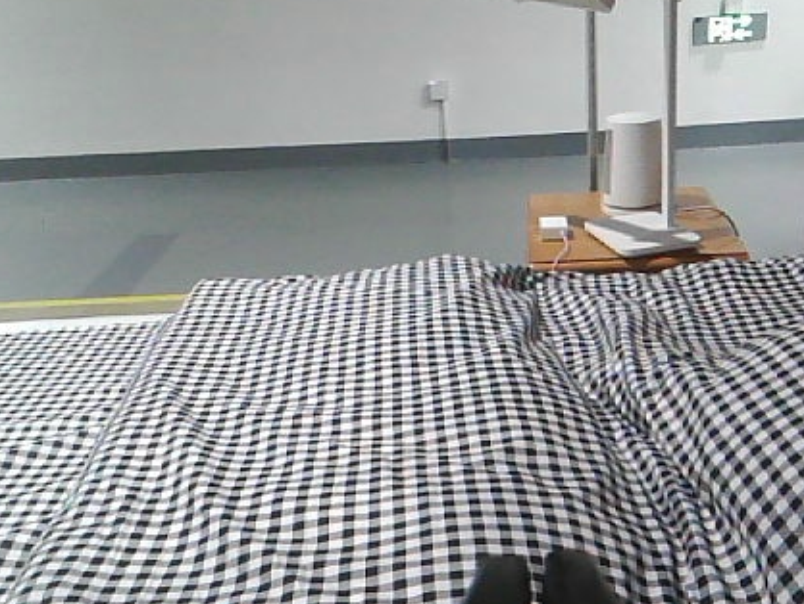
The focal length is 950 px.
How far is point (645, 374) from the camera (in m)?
1.070
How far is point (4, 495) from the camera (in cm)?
105.8
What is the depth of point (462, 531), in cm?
77.9
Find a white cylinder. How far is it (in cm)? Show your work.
Pixel: (633, 133)
Opposite edges: (631, 112), (631, 208)
Span in the image = 208 - 112 = 96 px
True span ~ 19.2 cm
Depth = focal length * true span / span in the image = 950 * 19.2 / 96 = 190.0 cm
